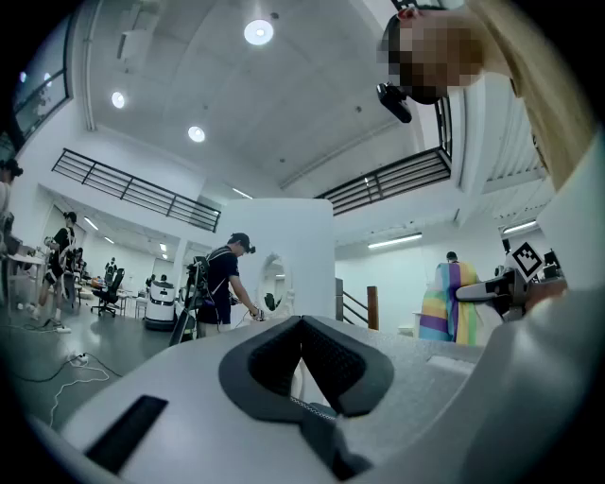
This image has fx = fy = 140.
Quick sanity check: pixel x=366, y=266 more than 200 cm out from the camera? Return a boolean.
True
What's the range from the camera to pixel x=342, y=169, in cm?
545.4 cm
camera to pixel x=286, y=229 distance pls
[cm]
174.8 cm
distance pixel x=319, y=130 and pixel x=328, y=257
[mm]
5063 mm
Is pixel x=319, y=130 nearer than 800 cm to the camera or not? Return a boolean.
True
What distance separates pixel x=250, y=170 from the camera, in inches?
225.1 in
